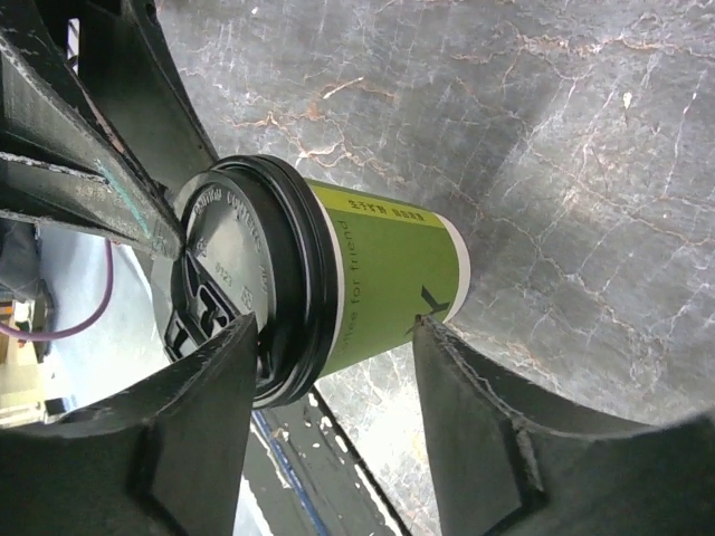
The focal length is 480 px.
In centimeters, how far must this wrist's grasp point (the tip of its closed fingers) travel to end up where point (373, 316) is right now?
2.2

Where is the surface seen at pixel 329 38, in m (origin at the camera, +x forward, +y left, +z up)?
(0.290, 0.017, 0.138)

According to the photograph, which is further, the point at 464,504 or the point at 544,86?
the point at 544,86

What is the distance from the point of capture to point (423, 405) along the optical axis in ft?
0.447

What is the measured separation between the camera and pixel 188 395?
0.270 ft

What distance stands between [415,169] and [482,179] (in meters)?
0.039

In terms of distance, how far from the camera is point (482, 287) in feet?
0.736

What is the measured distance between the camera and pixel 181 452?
7.6 centimetres

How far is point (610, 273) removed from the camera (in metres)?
0.186

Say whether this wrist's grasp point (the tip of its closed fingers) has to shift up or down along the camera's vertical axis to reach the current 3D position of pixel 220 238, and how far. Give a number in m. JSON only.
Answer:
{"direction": "up", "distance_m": 0.027}

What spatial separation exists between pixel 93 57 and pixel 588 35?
194mm

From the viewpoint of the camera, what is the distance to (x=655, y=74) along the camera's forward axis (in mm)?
173

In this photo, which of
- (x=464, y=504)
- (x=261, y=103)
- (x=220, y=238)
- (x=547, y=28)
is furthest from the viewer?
(x=261, y=103)

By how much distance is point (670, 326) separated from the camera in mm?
173

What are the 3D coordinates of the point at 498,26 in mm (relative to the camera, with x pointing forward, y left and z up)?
(213, -62, 106)

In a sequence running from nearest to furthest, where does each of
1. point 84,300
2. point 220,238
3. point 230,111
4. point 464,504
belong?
point 464,504, point 220,238, point 230,111, point 84,300

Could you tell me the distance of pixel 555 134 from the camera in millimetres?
198

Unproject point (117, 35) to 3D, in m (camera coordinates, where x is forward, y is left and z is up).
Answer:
(0.181, 0.092, 0.089)

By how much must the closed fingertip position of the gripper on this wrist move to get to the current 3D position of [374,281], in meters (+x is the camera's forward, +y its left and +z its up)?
(0.018, -0.013, 0.012)

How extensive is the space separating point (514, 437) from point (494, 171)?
17.0 cm

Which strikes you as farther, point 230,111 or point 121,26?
point 230,111

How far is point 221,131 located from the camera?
0.381m

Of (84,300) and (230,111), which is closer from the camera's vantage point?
(230,111)

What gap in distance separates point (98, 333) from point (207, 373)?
1.967ft

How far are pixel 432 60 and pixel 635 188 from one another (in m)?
0.114

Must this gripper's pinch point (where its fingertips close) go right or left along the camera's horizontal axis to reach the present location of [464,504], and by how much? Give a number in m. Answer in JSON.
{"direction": "right", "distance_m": 0.027}

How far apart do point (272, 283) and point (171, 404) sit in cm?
6.8
